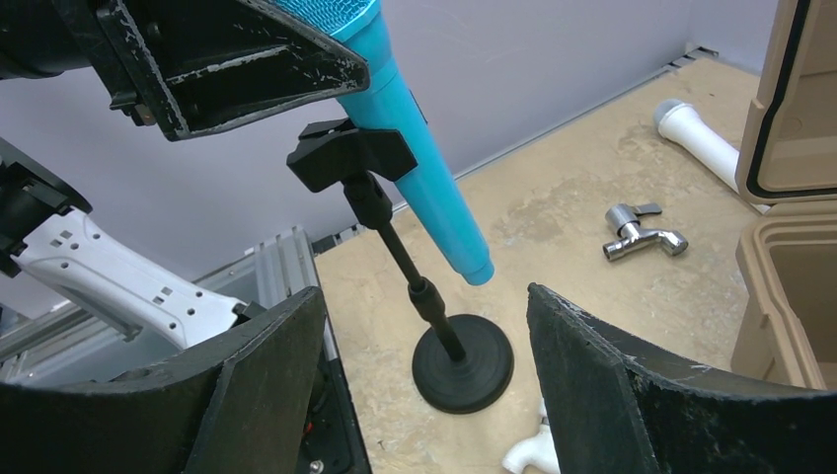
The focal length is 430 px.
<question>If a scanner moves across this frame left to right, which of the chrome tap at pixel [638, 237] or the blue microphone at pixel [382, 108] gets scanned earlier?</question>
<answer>the blue microphone</answer>
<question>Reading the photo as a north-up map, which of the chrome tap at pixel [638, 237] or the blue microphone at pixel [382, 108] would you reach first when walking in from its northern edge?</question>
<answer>the blue microphone</answer>
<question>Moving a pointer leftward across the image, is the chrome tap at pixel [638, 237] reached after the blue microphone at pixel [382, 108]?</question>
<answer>no</answer>
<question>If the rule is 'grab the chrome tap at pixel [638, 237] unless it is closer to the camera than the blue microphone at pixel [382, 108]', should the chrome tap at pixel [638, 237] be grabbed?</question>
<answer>yes</answer>
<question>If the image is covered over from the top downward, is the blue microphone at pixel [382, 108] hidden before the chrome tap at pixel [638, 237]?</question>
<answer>yes</answer>
